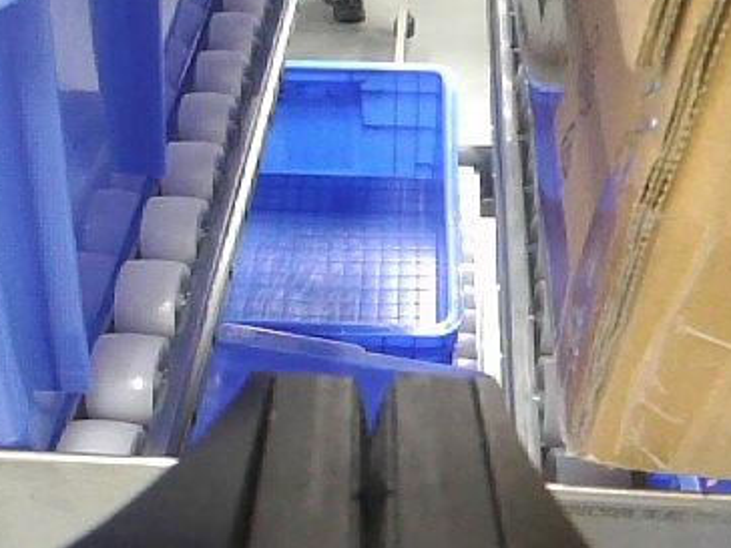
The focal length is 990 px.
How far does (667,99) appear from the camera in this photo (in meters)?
0.21

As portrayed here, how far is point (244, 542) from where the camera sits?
85mm

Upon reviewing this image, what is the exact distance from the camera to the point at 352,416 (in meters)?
0.11

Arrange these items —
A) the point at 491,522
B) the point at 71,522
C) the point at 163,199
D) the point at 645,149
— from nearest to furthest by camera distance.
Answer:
the point at 491,522 < the point at 645,149 < the point at 71,522 < the point at 163,199

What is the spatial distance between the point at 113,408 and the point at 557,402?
0.15 metres

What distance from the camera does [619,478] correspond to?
1.024 ft

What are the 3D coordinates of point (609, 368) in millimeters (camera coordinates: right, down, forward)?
(65, 25, 266)

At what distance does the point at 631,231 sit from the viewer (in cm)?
24.0

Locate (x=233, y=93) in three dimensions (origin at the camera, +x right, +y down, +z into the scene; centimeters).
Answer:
(-6.4, -8.8, 47.6)

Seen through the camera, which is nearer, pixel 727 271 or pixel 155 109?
pixel 727 271

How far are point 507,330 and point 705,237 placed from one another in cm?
15.8

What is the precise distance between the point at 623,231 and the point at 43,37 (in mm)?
146

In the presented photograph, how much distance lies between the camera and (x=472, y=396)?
0.11 m

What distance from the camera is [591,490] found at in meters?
0.30

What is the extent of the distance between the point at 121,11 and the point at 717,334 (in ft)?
0.69

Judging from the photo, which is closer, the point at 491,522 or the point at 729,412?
the point at 491,522

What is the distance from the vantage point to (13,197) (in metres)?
0.24

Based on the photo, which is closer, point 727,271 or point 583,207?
point 727,271

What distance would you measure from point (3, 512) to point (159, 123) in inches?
5.80

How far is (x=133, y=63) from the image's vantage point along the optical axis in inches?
13.48

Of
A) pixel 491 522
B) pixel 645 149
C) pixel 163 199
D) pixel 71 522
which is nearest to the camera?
pixel 491 522

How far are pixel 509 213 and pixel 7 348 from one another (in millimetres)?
237

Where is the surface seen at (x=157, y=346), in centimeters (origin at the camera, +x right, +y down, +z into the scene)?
(-7.2, 2.5, 34.3)
